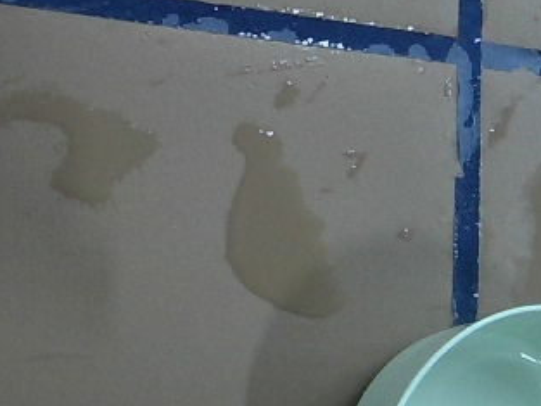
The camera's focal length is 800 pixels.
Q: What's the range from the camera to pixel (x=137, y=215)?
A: Maybe 25.1 cm.
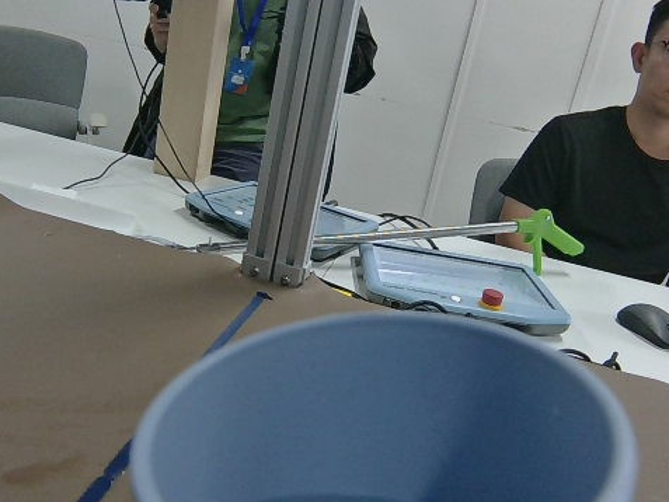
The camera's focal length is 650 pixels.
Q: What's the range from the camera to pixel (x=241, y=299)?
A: Maybe 61.8 cm.
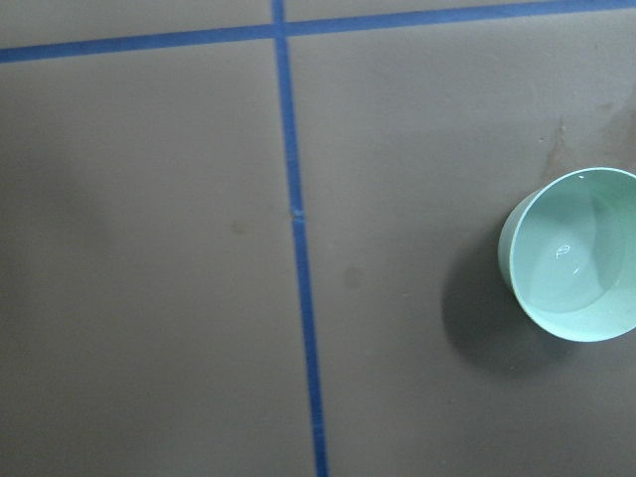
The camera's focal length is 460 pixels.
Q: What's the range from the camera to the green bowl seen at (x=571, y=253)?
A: Maybe 35.0 cm.
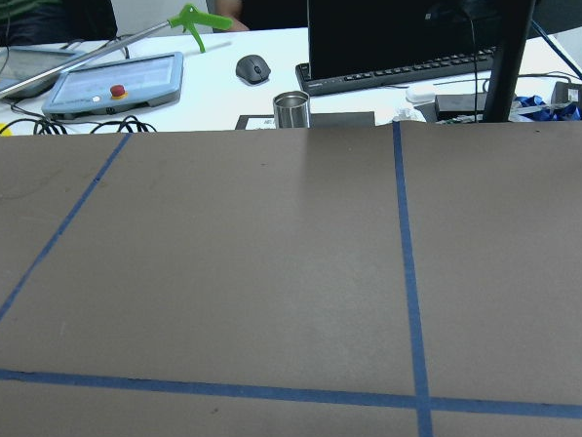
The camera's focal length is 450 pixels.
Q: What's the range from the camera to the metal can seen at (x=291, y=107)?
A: Maybe 66.6 cm.
